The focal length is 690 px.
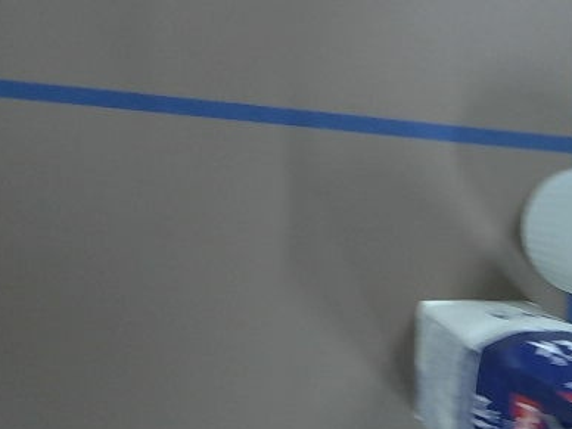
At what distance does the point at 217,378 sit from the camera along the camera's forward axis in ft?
1.346

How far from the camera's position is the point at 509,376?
0.946ft

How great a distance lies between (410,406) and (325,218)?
0.412 feet

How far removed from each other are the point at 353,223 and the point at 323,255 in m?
0.026

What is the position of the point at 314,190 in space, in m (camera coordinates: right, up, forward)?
(0.017, 0.014, 0.409)

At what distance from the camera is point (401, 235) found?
41.2cm

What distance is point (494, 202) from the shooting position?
0.414 meters

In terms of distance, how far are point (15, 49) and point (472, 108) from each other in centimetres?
26.8

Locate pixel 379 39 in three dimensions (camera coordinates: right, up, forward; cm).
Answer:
(5.6, 10.6, 40.7)

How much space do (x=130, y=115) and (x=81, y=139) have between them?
30 millimetres

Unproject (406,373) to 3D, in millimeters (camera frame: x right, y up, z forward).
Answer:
(73, -97, 415)

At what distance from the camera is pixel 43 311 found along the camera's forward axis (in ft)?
1.328

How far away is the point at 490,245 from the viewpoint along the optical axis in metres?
0.415

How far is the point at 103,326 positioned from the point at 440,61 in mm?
253

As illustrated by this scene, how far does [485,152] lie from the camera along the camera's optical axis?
16.25 inches

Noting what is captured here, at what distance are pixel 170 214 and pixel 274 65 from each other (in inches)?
4.20

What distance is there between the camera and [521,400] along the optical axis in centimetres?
27.9

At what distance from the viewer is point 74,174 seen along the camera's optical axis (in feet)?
1.321
